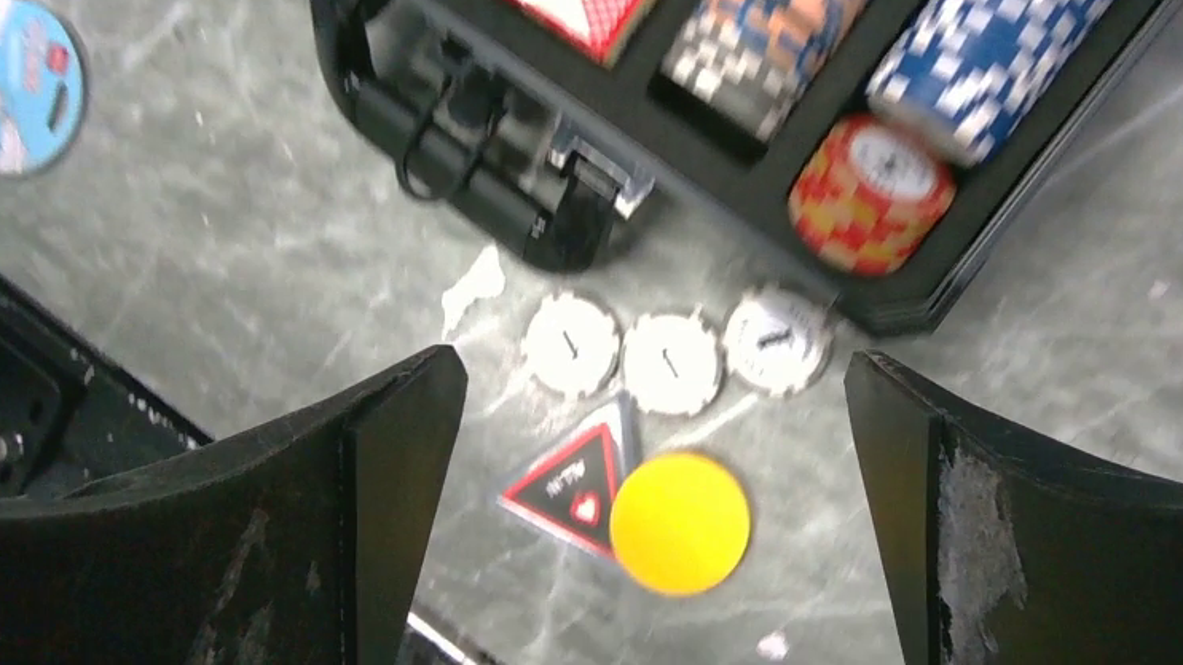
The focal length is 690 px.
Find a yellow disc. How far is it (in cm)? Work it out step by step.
Location: (679, 506)
Edge pixels: (679, 453), (679, 595)
Size in pixels = 595 − 453 = 142 px
Actual size ≈ 5.2 cm
Distance from the camera = focal length × actual size / size in pixels = 690 × 5.2 / 142 = 25.3 cm
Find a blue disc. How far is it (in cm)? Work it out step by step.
Location: (35, 47)
Edge pixels: (39, 5), (39, 171)
Size in pixels = 171 − 5 = 166 px
Actual size ≈ 7.6 cm
Distance from the camera = focal length × actual size / size in pixels = 690 × 7.6 / 166 = 31.6 cm
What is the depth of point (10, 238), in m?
0.324
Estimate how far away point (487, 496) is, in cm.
27.5
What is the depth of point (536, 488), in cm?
26.8
